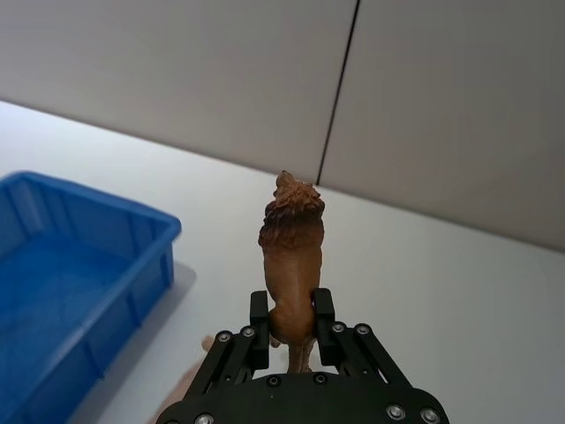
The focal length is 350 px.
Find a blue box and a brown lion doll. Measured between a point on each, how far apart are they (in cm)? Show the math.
Blue box: pixel (71, 264), depth ≈ 33.6 cm
Brown lion doll: pixel (292, 253), depth ≈ 16.4 cm
Difference in the image plane ≈ 21.2 cm
Depth difference = 33.6 - 16.4 = 17.2 cm
Total distance = √(difference in the image plane² + depth difference²) = √(21.2² + 17.2²) = 27.3 cm
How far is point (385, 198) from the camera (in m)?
0.495
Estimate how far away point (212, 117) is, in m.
0.508
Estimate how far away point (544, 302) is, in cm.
38.1
